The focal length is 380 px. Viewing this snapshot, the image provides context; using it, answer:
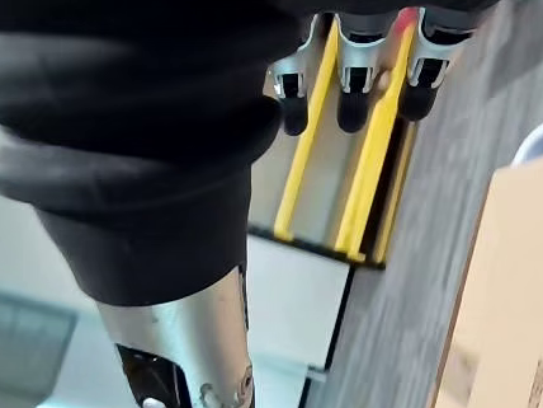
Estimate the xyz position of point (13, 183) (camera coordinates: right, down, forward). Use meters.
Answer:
(-0.040, -0.003, 0.063)

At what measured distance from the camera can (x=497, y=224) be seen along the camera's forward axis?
0.336 meters

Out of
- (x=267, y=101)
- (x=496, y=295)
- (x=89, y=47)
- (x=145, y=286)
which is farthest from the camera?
(x=496, y=295)

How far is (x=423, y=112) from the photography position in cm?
17.9

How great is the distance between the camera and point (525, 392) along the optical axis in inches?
9.70

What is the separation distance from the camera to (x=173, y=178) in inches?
2.70

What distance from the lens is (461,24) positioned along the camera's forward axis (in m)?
0.118

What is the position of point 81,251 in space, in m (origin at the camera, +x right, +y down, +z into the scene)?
(-0.039, 0.010, 0.082)

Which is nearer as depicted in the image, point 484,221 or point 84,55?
point 84,55

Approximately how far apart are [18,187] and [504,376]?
12.64 inches

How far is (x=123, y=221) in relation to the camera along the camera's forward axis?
0.252ft

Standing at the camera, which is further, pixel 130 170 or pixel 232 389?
pixel 232 389

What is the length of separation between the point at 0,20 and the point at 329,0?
0.048 m

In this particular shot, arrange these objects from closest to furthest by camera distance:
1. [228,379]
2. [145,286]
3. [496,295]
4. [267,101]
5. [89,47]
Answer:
[89,47], [267,101], [145,286], [228,379], [496,295]

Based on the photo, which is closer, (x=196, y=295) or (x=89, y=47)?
(x=89, y=47)

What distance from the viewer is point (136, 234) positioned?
8.0 cm

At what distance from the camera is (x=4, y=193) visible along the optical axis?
6.6 centimetres

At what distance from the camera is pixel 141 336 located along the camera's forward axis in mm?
110

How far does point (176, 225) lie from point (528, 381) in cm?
27.8

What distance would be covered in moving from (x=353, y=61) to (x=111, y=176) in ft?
0.382

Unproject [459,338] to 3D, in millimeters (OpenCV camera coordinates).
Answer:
(170, 121, 336)

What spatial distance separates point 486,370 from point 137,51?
1.109 ft
